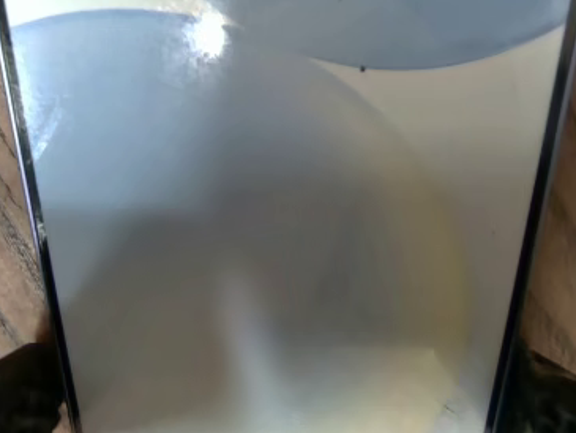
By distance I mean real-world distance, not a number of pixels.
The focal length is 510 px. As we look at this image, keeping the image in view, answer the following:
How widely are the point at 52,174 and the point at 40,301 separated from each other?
0.032 meters

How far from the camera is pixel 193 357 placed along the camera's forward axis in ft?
0.293

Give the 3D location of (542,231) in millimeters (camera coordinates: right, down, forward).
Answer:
(44, 3, 89)

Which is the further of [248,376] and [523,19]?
[248,376]

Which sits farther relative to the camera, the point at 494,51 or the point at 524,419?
the point at 524,419

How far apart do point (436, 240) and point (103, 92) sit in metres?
0.054

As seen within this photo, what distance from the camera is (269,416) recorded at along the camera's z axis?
9.5 cm

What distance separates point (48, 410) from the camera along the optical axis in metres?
0.095

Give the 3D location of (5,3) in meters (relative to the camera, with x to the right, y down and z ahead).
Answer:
(-0.037, -0.028, 0.065)

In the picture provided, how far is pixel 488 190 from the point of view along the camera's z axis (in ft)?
0.252

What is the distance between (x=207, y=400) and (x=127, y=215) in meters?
0.038

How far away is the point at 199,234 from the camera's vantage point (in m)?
0.079

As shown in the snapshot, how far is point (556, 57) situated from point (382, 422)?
0.068 meters

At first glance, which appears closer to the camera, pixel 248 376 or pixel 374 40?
pixel 374 40

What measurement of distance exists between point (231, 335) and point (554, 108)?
0.061 m

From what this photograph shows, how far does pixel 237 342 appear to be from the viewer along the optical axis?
0.088 meters

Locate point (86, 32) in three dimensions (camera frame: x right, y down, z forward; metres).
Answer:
(-0.027, -0.024, 0.066)

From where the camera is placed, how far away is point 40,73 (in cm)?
6.8

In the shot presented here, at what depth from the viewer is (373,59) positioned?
0.068 metres

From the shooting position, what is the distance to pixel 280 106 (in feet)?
0.232
